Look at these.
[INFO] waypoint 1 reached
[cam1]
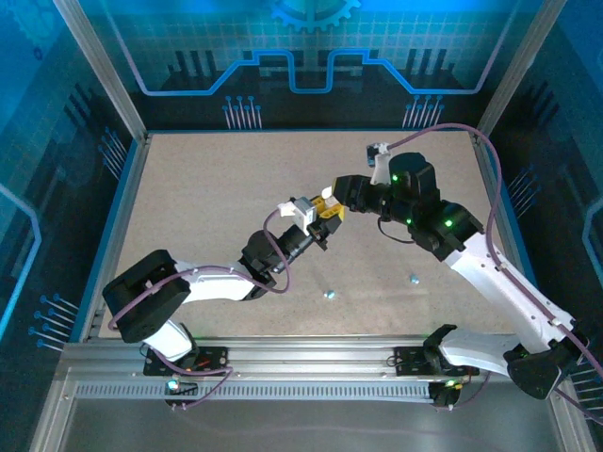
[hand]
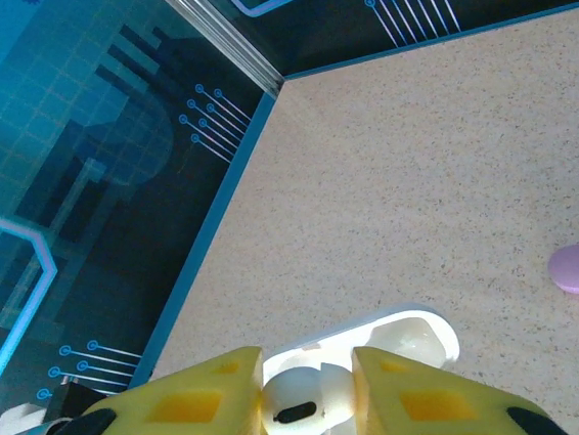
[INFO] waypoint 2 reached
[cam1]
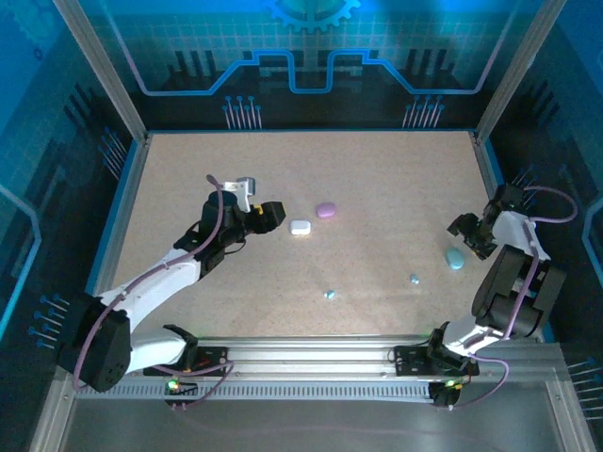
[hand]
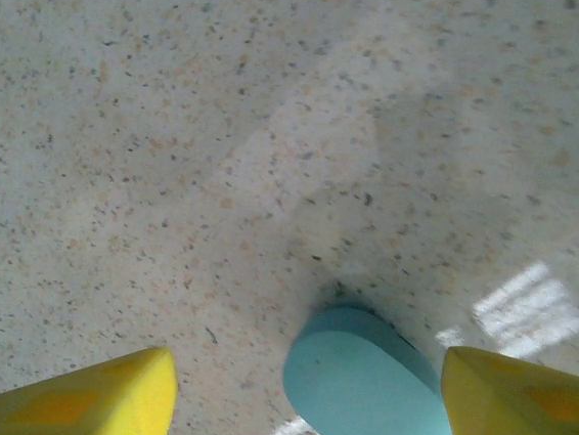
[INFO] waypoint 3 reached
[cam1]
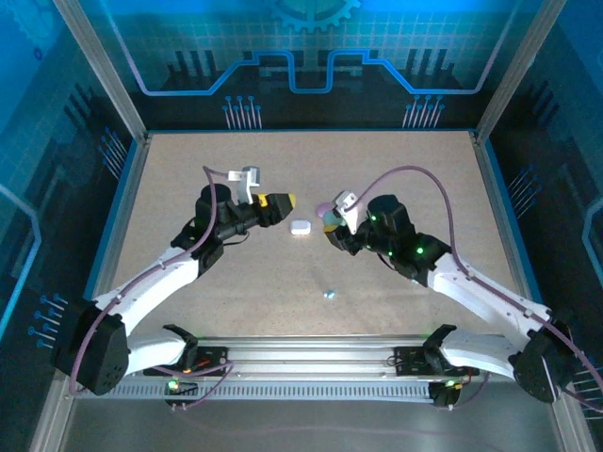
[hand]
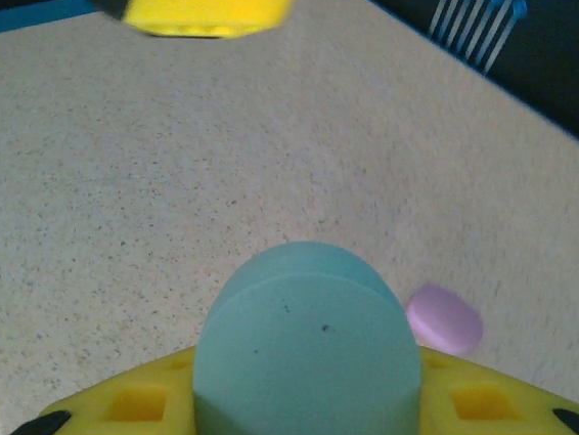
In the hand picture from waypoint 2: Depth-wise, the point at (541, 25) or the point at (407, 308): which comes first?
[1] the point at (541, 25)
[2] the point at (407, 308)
1
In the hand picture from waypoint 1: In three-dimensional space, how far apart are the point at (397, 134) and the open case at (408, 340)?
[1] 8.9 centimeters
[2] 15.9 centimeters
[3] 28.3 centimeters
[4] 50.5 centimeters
4
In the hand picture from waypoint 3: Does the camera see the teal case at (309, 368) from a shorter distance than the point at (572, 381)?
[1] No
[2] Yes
2
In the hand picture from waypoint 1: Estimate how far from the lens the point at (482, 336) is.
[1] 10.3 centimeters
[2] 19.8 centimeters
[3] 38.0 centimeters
3
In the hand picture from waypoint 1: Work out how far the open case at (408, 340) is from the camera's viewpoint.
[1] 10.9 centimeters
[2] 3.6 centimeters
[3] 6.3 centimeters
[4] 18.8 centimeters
1
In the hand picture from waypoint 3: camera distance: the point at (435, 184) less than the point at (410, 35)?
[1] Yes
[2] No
1
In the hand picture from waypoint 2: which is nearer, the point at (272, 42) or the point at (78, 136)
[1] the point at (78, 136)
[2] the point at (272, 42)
2
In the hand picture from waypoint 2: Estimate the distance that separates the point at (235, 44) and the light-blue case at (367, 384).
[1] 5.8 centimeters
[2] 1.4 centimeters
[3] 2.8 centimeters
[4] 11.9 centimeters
4
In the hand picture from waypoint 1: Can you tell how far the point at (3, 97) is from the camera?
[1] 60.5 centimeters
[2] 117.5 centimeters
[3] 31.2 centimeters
1
